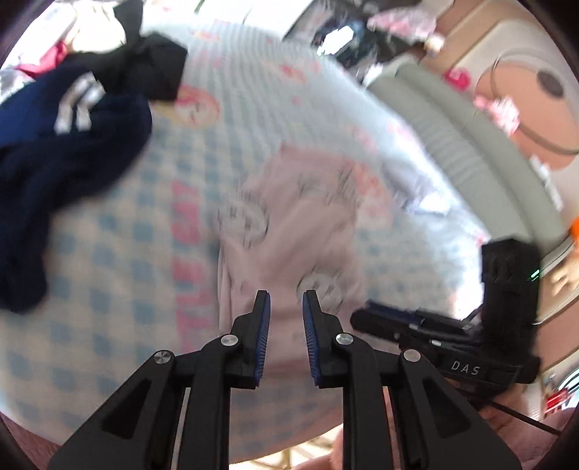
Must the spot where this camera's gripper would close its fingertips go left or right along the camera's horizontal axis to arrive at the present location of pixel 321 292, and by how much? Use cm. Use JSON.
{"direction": "right", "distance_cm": 2.9}

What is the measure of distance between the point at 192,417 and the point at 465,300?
50.2cm

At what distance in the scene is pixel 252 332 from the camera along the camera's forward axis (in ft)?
0.274

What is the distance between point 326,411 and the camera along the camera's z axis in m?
0.141

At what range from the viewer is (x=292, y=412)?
0.422 feet

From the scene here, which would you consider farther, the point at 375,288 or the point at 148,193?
the point at 375,288

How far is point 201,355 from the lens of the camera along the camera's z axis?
0.216ft

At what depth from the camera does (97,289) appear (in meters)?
0.095

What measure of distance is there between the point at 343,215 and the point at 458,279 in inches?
14.74

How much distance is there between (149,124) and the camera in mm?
159

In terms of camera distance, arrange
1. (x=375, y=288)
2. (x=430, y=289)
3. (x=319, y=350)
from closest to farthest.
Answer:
1. (x=319, y=350)
2. (x=375, y=288)
3. (x=430, y=289)

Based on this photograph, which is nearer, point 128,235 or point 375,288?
point 128,235

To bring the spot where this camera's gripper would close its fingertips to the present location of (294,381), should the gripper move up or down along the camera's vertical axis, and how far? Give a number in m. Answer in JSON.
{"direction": "down", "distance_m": 0.070}

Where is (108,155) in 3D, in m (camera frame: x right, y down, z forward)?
(-0.134, -0.064, 0.122)

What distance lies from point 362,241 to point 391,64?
63.29 inches

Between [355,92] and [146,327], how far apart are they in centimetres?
109.7

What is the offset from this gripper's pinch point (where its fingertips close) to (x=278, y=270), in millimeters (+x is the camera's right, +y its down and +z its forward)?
(-4, -12, 27)

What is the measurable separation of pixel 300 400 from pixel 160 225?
0.165 meters

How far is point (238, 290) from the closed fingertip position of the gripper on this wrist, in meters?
0.033

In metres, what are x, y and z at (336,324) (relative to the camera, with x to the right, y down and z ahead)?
(0.022, 0.037, 0.090)

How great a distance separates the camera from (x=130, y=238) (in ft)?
0.405

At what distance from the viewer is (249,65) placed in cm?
47.7

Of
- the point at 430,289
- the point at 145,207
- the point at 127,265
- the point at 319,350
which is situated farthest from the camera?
the point at 430,289

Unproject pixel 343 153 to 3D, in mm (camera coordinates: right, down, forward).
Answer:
(124, -178, 426)

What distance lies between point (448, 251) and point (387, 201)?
192mm

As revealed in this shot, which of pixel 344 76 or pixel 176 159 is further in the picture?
pixel 344 76

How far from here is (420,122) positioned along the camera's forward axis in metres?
0.880
